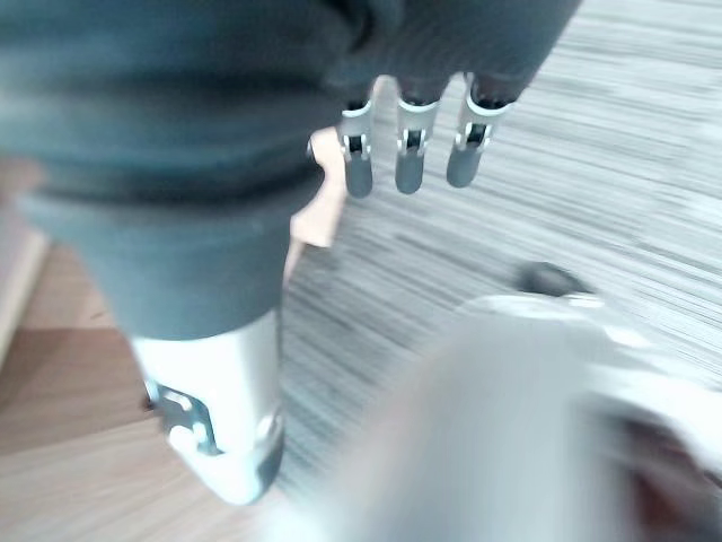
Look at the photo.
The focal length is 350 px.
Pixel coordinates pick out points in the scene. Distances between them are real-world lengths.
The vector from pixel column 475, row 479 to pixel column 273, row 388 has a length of 8.7 cm.
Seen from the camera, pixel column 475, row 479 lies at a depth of 13.9 cm.
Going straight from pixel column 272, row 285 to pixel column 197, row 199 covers 4.1 cm.
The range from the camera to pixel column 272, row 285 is 11.5 cm.
